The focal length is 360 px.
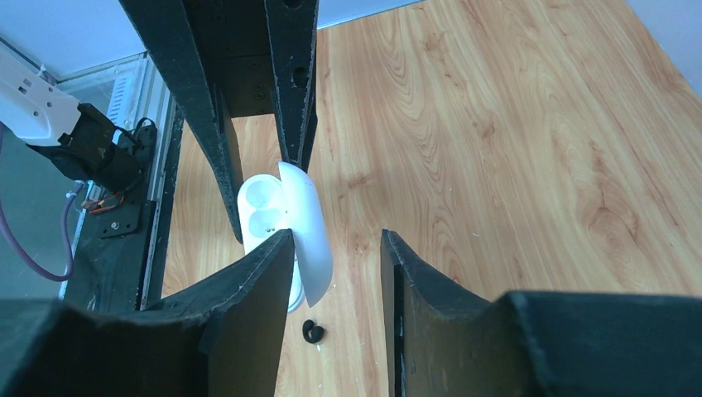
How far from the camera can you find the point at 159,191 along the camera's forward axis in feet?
1.83

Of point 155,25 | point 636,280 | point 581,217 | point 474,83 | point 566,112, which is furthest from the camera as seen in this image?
point 474,83

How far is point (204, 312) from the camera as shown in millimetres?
64

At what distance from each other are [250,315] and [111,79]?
81.2cm

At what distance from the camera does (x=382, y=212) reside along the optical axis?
45.0cm

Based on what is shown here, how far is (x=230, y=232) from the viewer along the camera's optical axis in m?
0.49

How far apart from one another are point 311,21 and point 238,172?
0.08 metres

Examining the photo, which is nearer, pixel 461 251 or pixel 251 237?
pixel 251 237

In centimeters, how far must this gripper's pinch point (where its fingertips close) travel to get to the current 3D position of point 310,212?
1.8

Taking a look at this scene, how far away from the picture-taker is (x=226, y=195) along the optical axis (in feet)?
0.57

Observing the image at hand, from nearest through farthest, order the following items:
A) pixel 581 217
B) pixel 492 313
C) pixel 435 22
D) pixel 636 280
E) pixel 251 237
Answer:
pixel 492 313 → pixel 251 237 → pixel 636 280 → pixel 581 217 → pixel 435 22

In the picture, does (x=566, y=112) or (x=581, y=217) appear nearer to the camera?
(x=581, y=217)

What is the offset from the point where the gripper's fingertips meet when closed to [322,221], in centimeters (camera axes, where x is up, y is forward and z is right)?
(0.7, 1.4, -0.6)

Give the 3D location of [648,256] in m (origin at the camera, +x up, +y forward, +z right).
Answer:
(-0.062, 0.360, 0.309)

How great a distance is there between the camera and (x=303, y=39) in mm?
147

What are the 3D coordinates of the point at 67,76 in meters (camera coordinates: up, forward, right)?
(0.255, 0.747, -0.595)

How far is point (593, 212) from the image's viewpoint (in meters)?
0.39

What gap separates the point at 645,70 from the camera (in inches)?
17.80

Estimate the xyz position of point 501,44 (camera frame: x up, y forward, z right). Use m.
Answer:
(0.227, 0.525, 0.229)

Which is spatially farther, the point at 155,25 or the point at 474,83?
the point at 474,83

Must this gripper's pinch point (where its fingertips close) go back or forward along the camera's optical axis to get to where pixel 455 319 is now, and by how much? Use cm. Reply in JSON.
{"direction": "back", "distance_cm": 10.8}

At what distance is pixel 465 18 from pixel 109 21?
643 millimetres

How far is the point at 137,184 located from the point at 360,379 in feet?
1.45

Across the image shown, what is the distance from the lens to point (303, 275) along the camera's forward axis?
15.2 cm

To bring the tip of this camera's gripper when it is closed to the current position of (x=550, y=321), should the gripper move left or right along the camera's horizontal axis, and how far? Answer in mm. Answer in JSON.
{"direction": "right", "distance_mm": 24}

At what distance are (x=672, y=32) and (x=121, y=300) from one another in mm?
797

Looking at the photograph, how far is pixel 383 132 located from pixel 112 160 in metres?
0.39
